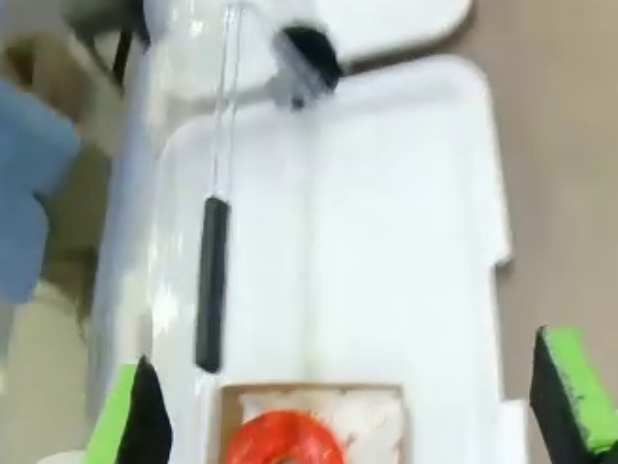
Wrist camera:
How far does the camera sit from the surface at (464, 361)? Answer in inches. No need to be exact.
19 in.
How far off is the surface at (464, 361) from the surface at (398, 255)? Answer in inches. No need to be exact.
4 in.
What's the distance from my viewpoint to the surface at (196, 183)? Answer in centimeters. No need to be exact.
38 cm.
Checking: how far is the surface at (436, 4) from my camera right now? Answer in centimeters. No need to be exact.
58 cm.
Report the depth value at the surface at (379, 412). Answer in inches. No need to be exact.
19 in.
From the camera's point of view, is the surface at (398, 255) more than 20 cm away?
Yes.
